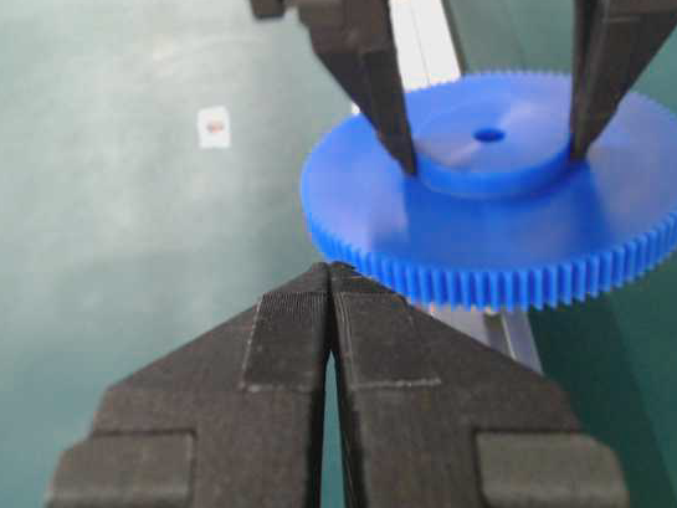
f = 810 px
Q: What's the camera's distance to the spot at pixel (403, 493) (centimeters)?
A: Around 7.8 cm
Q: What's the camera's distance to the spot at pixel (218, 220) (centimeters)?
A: Around 40.3 cm
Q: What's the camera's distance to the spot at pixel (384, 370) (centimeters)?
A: Around 9.9 cm
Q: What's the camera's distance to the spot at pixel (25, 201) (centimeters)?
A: Around 42.4 cm
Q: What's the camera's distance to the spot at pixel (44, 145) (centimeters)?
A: Around 44.3 cm
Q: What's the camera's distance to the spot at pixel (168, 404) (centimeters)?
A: Around 9.0 cm
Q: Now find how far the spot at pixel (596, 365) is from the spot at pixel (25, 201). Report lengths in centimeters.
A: Around 29.7 cm
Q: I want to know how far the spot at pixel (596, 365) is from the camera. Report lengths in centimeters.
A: Around 34.1 cm
